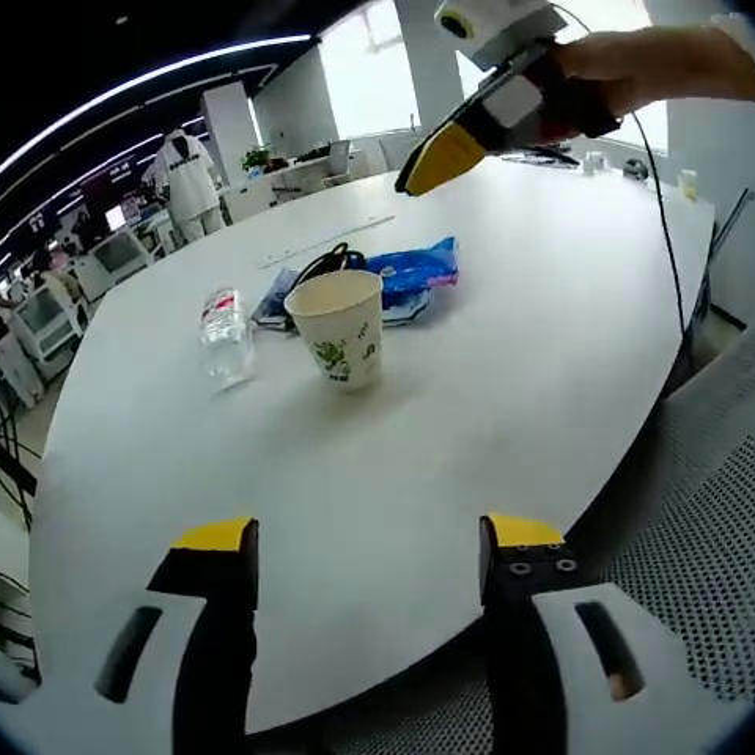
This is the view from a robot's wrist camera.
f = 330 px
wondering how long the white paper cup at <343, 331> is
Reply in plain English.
The estimated length of the white paper cup at <343, 331> is 3.6 inches.

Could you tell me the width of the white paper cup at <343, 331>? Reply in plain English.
The white paper cup at <343, 331> has a width of 2.4 inches.

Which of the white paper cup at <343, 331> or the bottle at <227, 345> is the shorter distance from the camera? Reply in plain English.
When the white paper cup at <343, 331> and the bottle at <227, 345> are compared by distance to the camera, the closer is the white paper cup.

